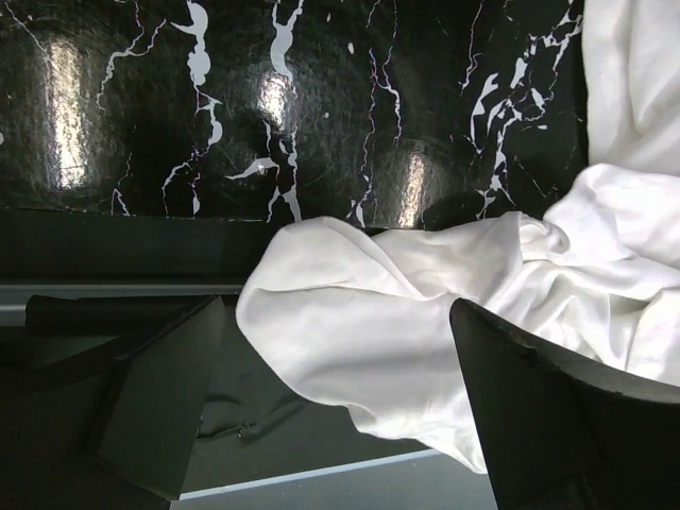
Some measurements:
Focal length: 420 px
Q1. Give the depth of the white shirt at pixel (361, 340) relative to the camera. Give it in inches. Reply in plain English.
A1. The distance from the camera to the white shirt at pixel (361, 340) is 9.4 inches.

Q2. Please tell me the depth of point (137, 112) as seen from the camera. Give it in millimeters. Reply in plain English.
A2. Point (137, 112) has a depth from the camera of 162 millimeters.

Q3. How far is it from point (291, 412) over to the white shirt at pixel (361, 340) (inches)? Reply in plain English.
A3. A straight line from point (291, 412) to the white shirt at pixel (361, 340) would be 2.3 inches long.

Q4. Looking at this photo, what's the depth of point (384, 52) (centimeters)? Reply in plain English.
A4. In this image, the depth of point (384, 52) is roughly 18.5 centimeters.

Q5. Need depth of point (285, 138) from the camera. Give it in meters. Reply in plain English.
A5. The camera is separated from point (285, 138) by 0.185 meters.

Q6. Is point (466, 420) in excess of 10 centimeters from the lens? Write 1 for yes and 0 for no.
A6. 1

